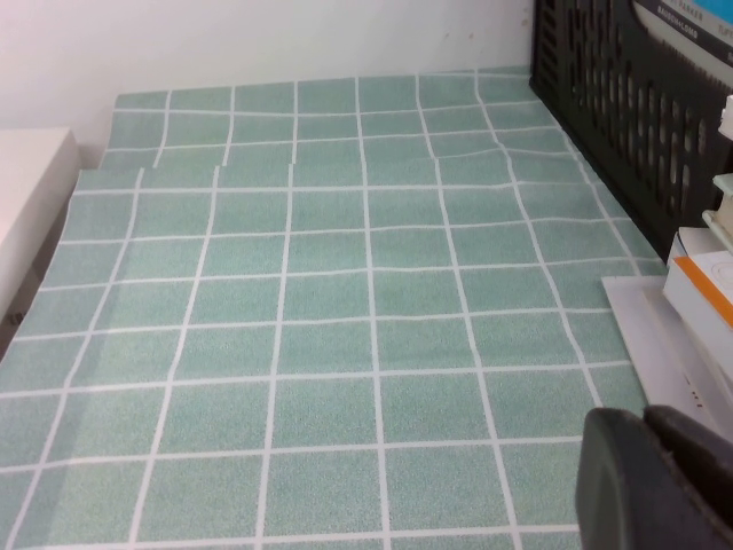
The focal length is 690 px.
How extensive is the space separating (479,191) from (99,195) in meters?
0.244

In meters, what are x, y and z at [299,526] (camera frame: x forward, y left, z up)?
(0.273, 0.027, -0.095)

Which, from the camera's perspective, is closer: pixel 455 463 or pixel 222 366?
pixel 455 463

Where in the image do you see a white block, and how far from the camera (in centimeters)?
[28,205], 45.7 centimeters

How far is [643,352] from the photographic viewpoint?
33.2cm

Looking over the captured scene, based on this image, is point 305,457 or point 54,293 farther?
point 54,293

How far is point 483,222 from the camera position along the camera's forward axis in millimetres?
421

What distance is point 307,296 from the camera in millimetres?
376

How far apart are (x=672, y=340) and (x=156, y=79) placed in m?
0.427

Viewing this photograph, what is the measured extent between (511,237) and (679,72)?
0.121m

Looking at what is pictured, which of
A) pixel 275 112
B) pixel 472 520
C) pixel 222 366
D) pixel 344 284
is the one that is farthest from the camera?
pixel 275 112

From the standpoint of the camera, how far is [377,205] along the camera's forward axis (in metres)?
0.437

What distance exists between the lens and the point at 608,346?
1.113 feet

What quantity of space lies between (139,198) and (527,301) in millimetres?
252

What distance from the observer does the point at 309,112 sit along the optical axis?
1.775 feet

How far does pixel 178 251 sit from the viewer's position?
1.340 ft

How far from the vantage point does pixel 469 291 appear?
1.226 feet

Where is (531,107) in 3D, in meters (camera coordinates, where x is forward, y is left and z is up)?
(0.538, -0.125, 0.136)
